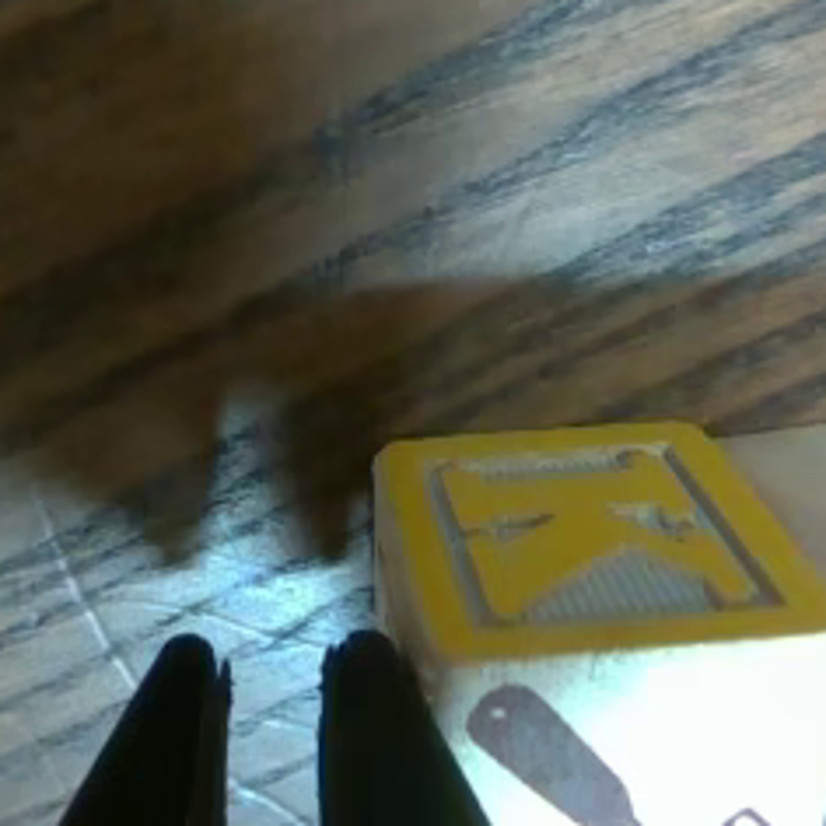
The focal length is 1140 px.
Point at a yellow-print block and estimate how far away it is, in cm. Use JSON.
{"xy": [586, 537], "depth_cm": 8.8}
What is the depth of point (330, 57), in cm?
8.9
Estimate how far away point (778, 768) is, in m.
0.081
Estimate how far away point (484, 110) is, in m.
0.092
